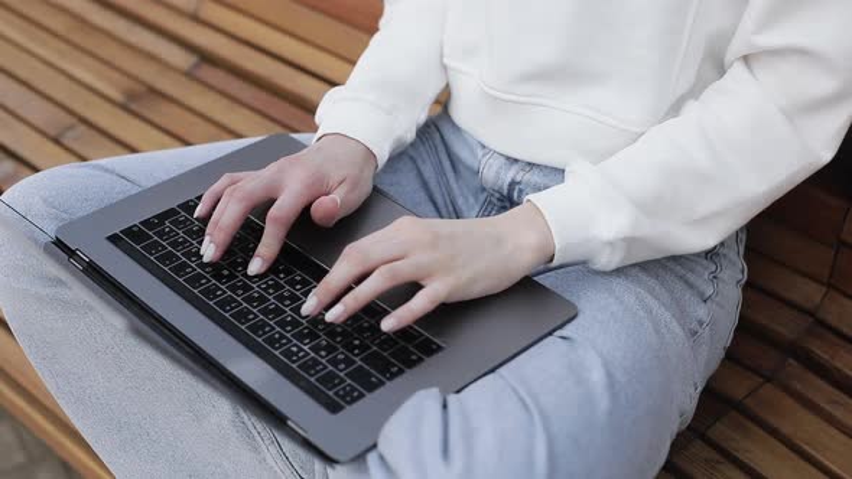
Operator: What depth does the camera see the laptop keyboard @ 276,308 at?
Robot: 4 ft.
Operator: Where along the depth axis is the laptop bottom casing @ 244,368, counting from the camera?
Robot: 4 ft.
